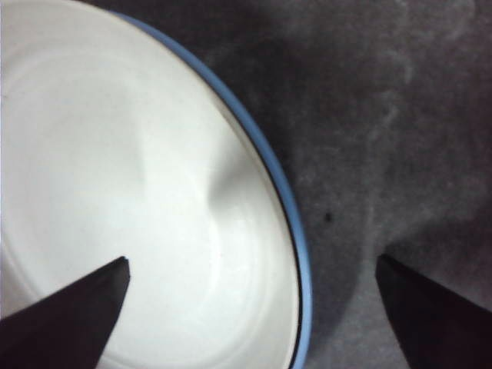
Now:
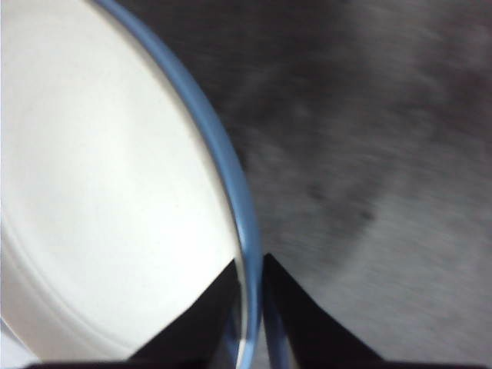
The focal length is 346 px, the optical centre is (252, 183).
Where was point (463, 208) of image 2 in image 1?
[427, 207]
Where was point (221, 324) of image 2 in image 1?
on the gripper
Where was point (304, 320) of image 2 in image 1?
on the gripper
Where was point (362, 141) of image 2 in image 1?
[313, 132]
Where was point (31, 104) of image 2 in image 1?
out of view
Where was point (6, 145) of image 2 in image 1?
out of view
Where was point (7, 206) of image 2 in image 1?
out of view
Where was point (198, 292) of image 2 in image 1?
[129, 308]
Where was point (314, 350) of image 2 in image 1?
on the gripper
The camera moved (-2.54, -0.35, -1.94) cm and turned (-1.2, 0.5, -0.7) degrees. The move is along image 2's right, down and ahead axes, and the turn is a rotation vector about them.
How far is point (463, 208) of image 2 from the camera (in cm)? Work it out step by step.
Match in image 1: (427, 207)
Lens distortion: small
With the camera's turn undone = (427, 207) rotated by (1.2, -0.5, 0.7) degrees = (423, 202)
Disparity in x = 423 - 463 = -40 px
Pixels from centre = 423 - 252 = 171 px
Depth = (focal length * move right - pixels from centre * move ahead) / disparity = (346 * (-2.54) - 171 * (-1.94)) / (-40) = (-878.84 - (-331.74)) / (-40) = -547.1 / (-40) = 13.7 cm
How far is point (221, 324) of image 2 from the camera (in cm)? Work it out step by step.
Match in image 1: it moves with the camera, so can't triangulate
Depth by eye ≈ 7.9 cm
